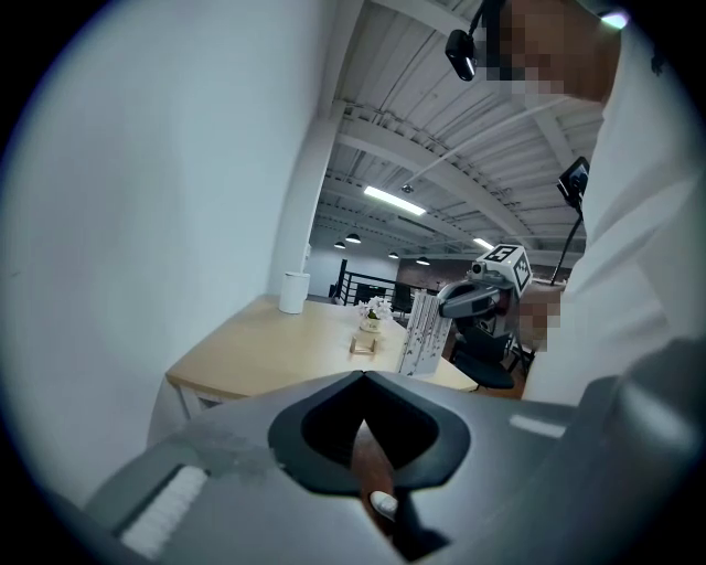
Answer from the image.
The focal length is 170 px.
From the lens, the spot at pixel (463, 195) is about 2296 mm away.
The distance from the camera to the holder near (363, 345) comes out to 709 mm.
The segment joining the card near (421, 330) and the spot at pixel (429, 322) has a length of 17 mm.
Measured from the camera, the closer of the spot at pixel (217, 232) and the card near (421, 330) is the card near (421, 330).
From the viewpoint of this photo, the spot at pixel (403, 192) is 3289 mm away.
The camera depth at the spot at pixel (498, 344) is 1157 mm.
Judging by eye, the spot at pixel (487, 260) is 260 mm from the camera.
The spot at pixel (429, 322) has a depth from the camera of 243 mm.
